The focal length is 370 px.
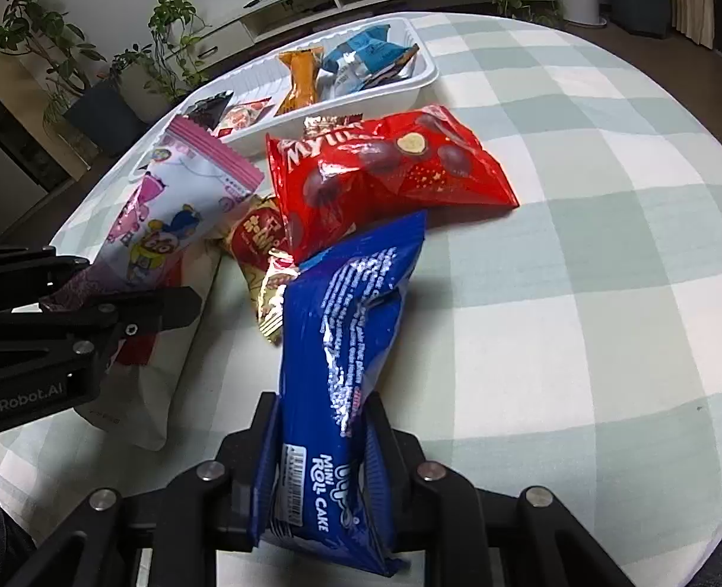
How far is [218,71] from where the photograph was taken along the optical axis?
167.7cm

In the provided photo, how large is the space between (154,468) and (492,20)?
50.4 cm

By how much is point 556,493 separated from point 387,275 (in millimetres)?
92

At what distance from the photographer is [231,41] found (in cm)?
148.0

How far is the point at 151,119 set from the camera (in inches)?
71.59

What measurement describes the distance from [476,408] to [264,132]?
0.719 ft

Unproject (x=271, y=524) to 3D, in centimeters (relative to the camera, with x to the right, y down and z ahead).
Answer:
(-2.4, 6.5, 8.5)

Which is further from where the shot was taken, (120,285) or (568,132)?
(568,132)

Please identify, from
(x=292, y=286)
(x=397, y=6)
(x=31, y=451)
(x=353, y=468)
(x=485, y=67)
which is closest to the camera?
(x=353, y=468)

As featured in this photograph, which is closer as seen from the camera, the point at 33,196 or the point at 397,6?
the point at 397,6

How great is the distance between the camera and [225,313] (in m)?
0.182

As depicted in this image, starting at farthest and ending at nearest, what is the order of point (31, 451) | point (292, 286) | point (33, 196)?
point (33, 196) > point (31, 451) > point (292, 286)

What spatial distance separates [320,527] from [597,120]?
25.7cm

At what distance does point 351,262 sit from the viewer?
0.111m

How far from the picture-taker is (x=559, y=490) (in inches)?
3.71

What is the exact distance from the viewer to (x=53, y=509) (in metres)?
0.135

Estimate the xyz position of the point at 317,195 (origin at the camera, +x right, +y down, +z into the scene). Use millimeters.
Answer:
(-17, -40, 144)

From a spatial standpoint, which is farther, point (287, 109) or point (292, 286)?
point (287, 109)

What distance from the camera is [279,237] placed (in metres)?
0.169

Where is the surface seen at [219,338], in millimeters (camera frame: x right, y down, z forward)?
(-71, 22, 174)

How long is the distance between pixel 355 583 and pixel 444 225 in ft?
0.511

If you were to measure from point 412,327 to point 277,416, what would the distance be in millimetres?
69

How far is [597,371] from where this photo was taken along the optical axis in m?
0.112
